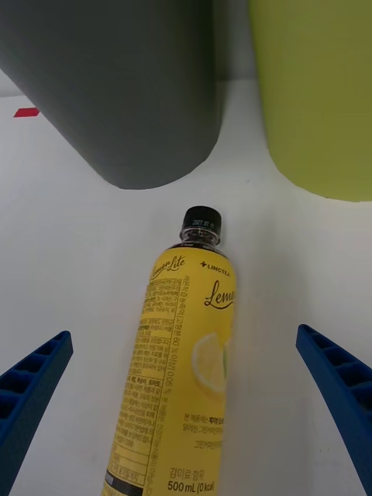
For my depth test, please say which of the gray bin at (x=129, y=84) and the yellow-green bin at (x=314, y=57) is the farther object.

the gray bin

